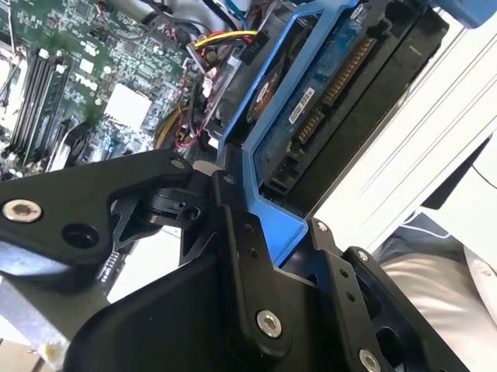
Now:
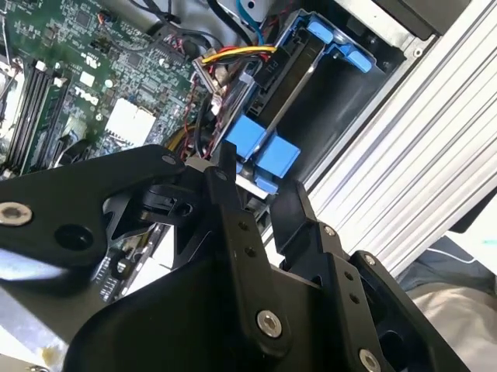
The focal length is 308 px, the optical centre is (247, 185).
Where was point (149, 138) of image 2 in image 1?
[145, 121]
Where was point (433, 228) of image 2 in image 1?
[406, 205]
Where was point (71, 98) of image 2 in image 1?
[72, 84]
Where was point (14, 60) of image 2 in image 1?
[17, 48]
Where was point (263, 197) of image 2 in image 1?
hidden
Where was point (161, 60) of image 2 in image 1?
[156, 47]
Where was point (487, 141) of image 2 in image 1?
[452, 120]
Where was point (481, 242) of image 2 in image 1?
[454, 218]
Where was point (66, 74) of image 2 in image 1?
[67, 61]
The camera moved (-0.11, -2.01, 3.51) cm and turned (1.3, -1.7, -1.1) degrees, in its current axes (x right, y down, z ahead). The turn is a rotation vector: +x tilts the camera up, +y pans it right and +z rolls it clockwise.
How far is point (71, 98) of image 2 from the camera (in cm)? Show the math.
Match in image 1: (72, 84)
Lens distortion: small
Corrected for the turn = (72, 84) rotated by (-1.3, 1.7, 1.1) degrees = (87, 90)
Shift in x = 87 − 71 = 16 px
Pixels from centre = 87 − 247 = -160 px
Depth = (focal length × move right − pixels from centre × move ahead) ÷ shift = (308 × (-0.11) − (-160) × 3.51) ÷ 16 = (-33.88 − (-561.6)) ÷ 16 = 527.72 ÷ 16 = 33.0 cm
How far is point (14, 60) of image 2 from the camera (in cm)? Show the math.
Match in image 1: (17, 48)
Lens distortion: small
Corrected for the turn = (17, 48) rotated by (-1.3, 1.7, 1.1) degrees = (36, 55)
Shift in x = 36 − 14 = 22 px
Pixels from centre = 36 − 247 = -211 px
Depth = (focal length × move right − pixels from centre × move ahead) ÷ shift = (308 × (-0.11) − (-211) × 3.51) ÷ 22 = (-33.88 − (-740.61)) ÷ 22 = 706.73 ÷ 22 = 32.1 cm
